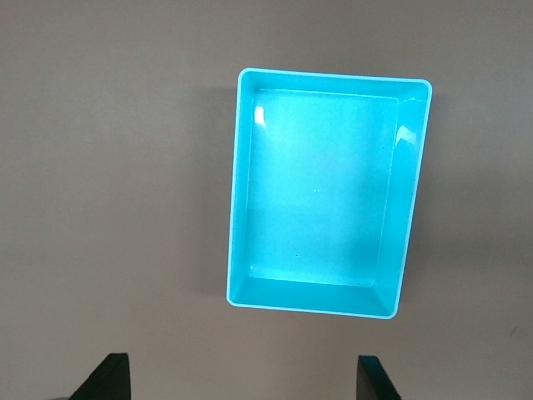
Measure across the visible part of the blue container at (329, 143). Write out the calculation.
True size ~ 32.2 cm
Opposite edges: (319, 311), (335, 75)
Size in the image = sqrt((335 - 319)**2 + (311 - 75)**2) = 237 px
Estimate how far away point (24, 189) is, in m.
0.632
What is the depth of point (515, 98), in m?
0.565
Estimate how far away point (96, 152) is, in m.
0.613
